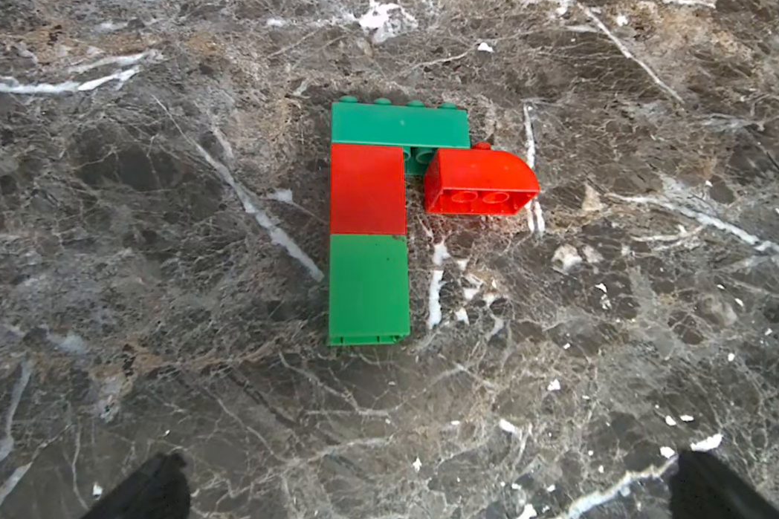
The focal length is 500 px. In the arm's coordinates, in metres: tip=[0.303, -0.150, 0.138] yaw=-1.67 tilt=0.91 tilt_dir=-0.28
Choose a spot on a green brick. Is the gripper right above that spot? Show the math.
Green brick: at (367, 258)
Spot straight below the gripper: (355, 450)
Offset right in the picture ≈ -0.002 m
Offset up in the picture ≈ 0.067 m
Picture right, in the arm's axes = (cos(yaw), sin(yaw)) = (cos(-1.67), sin(-1.67)) = (-0.099, -0.995)
Picture up, in the arm's axes = (-sin(yaw), cos(yaw)) = (0.995, -0.099)
Move = offset right × picture right + offset up × picture up = -0.002 × (-0.099, -0.995) + 0.067 × (0.995, -0.099) = (0.067, -0.005) m
New position = tip + move = (0.303, -0.150) + (0.067, -0.005) = (0.370, -0.155) m
Length of the move = √(0.067² + (-0.005)²) = 0.067 m
Lined up (within 0.02 m)? 0.067 ≥ 0.02, so no
